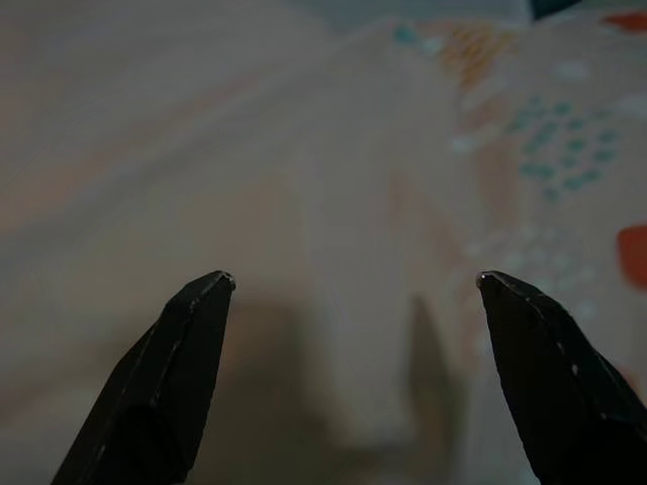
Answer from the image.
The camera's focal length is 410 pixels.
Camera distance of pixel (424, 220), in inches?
7.0

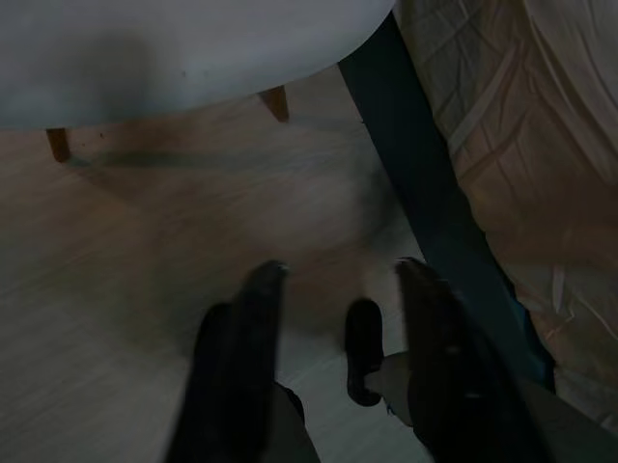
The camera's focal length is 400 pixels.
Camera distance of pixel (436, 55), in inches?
18.9

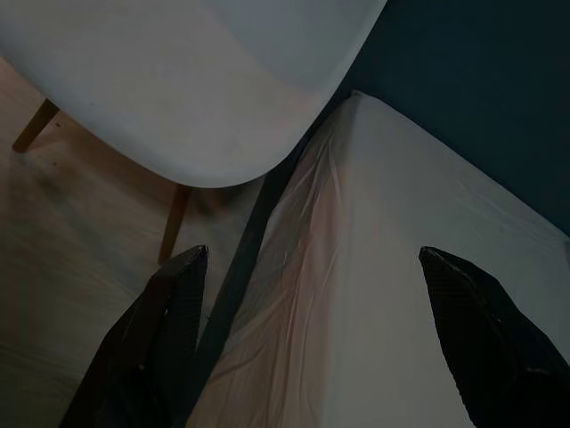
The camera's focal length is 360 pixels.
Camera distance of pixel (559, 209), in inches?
34.5

